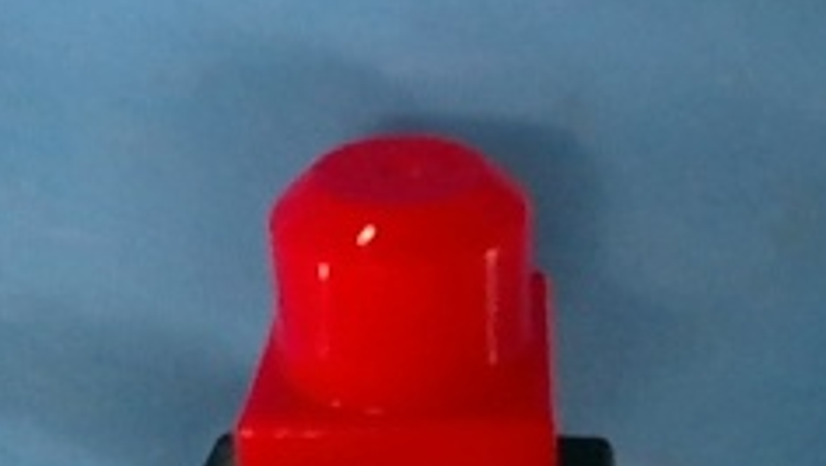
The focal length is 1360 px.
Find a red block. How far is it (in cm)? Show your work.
Pixel: (393, 443)
Opposite edges: (239, 430), (554, 430)
Apparent size = 554 - 239 = 315 px
Actual size: about 3.0 cm
Distance from the camera = focal length * actual size / apparent size = 1360 * 3.0 / 315 = 13.0 cm
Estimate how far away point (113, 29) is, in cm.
15.2
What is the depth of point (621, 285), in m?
0.165
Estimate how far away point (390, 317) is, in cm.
12.7
